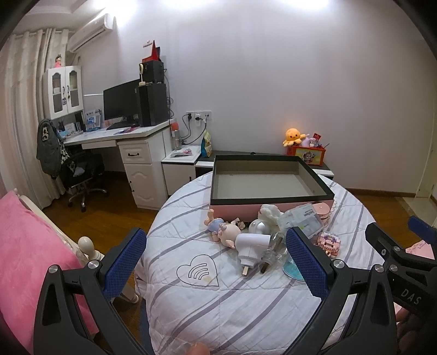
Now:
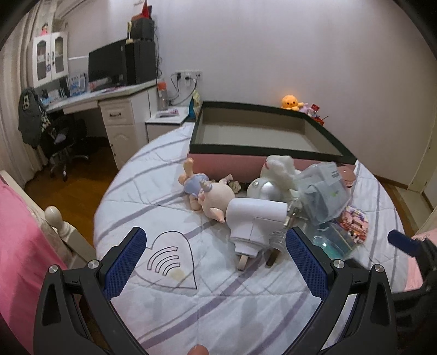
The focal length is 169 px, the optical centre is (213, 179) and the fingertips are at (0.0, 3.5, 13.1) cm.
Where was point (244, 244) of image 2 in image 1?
[245, 259]
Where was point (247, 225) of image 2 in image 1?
[247, 249]
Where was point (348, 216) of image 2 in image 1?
[322, 239]
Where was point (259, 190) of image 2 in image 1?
[255, 227]
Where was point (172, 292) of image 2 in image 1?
[204, 289]
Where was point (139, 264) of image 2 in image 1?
[182, 275]
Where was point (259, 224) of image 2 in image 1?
[254, 248]
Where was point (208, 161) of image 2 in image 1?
[223, 209]
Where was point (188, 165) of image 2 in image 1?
[210, 213]
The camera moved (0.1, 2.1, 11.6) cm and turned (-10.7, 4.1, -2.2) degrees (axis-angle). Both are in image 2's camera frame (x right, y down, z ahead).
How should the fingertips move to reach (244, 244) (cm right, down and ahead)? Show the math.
In image 1: (245, 259)
Lens distortion: too large to triangulate
Estimated depth ≈ 13.8 cm
Right of the camera ≈ 2.7 cm
Down from the camera ≈ 5.7 cm
Offset = (right, down, depth) - fingertips = (2.7, 5.7, 13.8) - (0.0, 3.5, 13.1) = (2.7, 2.2, 0.7) cm
Between the fingers? no
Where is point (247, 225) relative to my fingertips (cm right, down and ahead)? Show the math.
In image 1: (247, 249)
Lens distortion: too large to triangulate
Estimated depth ≈ 14.1 cm
Right of the camera ≈ 2.9 cm
Down from the camera ≈ 4.0 cm
Offset = (right, down, depth) - fingertips = (2.9, 4.0, 14.1) - (0.0, 3.5, 13.1) = (2.9, 0.5, 1.0) cm
Between the fingers? maybe
